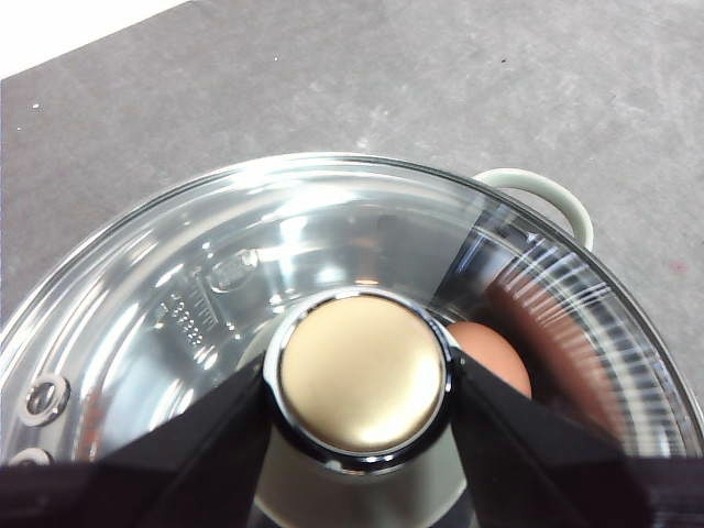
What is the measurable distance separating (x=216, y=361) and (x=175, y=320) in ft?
0.10

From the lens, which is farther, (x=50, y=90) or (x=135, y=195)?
(x=50, y=90)

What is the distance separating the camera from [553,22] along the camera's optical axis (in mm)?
550

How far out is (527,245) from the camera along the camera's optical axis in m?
0.23

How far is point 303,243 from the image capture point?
24.9 centimetres

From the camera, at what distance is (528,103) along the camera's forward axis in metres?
0.48

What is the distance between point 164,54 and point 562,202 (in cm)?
41.8

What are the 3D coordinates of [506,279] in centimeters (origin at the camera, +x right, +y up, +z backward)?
(7.2, -0.7, -24.5)

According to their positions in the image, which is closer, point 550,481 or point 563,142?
point 550,481

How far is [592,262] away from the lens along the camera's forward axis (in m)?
0.22

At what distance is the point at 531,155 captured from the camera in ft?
1.45

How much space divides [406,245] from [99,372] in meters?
0.15

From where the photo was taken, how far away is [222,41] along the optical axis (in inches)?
20.00

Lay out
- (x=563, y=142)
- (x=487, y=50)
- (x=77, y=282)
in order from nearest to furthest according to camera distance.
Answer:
1. (x=77, y=282)
2. (x=563, y=142)
3. (x=487, y=50)

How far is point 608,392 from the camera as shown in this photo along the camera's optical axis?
0.682 feet

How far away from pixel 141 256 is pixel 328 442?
14.8 cm

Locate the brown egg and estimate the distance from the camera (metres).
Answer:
(492, 354), 0.256 metres

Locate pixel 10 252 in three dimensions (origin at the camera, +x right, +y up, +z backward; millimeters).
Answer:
(-256, 9, -367)
